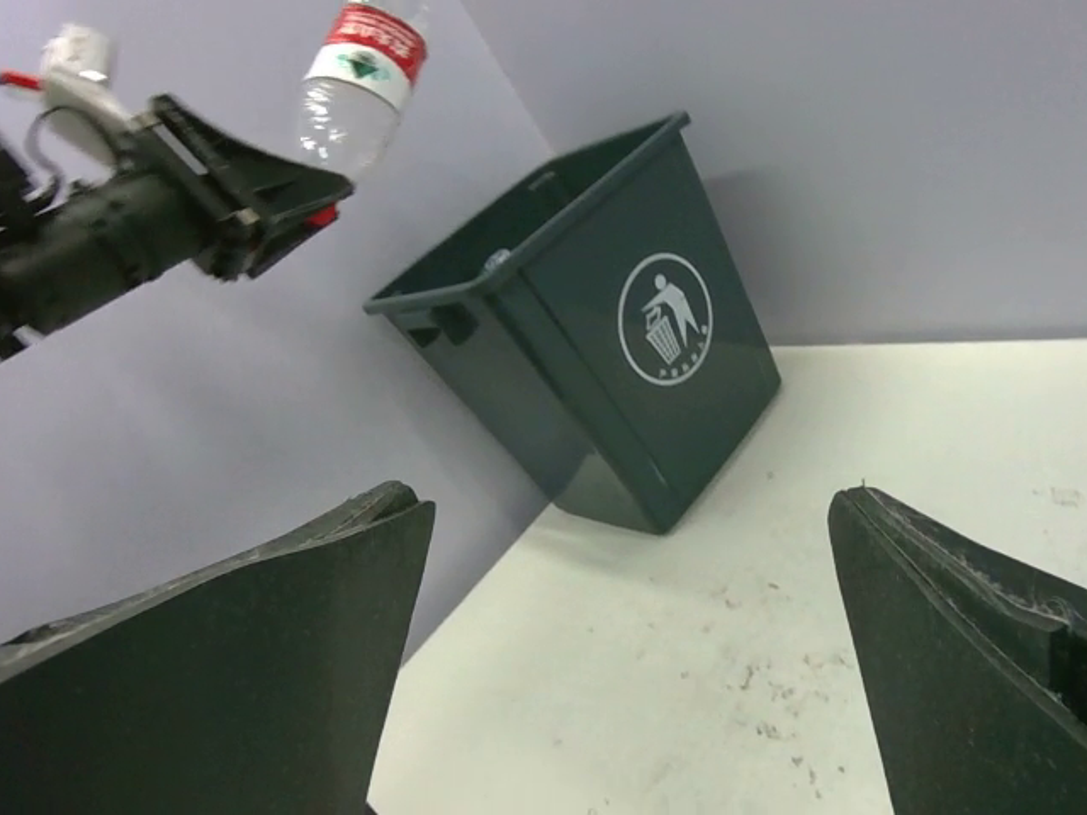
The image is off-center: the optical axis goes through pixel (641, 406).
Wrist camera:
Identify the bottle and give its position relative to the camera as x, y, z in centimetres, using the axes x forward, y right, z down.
[54.3, -21.0, -24.2]
